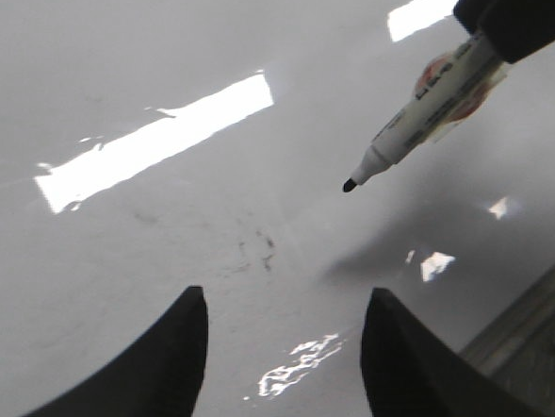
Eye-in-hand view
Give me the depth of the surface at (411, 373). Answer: It's roughly 8.2 centimetres from the lens.
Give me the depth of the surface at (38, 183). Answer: It's roughly 22.7 centimetres from the lens.
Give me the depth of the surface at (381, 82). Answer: It's roughly 30.6 centimetres from the lens.
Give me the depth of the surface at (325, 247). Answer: It's roughly 25.4 centimetres from the lens.
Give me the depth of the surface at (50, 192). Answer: It's roughly 22.7 centimetres from the lens.
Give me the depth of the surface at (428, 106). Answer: It's roughly 17.7 centimetres from the lens.
